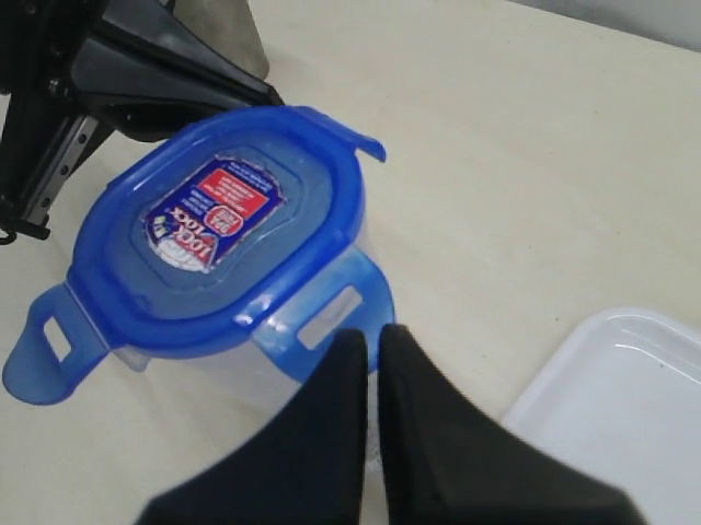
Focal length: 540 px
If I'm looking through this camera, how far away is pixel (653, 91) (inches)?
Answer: 15.7 inches
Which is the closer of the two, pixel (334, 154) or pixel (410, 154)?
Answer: pixel (334, 154)
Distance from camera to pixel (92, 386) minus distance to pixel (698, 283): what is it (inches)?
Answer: 1.8 inches
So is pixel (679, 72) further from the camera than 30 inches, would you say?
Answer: no
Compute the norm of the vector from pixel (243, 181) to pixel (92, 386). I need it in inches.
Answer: 9.8 inches
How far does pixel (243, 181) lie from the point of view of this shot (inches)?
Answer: 6.6 inches
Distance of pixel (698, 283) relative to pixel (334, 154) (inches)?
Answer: 9.6 inches
